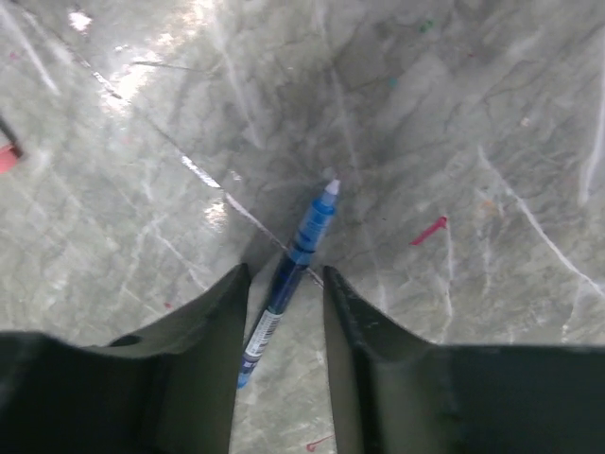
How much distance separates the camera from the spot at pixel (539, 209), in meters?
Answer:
0.135 m.
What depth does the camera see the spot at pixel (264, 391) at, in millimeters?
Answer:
198 mm.
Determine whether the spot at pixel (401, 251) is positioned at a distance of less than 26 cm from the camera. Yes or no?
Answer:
Yes.
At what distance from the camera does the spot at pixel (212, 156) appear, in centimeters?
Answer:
12.4 cm.
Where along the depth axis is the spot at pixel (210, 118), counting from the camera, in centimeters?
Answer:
11.7 cm.
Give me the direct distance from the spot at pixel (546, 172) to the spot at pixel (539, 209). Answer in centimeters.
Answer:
1.5 cm.
